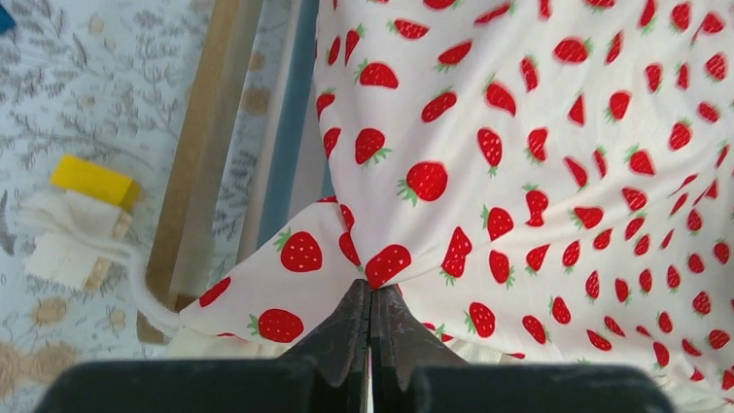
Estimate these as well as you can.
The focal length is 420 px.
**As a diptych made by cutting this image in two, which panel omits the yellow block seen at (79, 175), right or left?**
right

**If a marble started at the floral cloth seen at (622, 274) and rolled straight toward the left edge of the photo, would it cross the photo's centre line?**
yes

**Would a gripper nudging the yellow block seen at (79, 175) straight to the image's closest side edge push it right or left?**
left

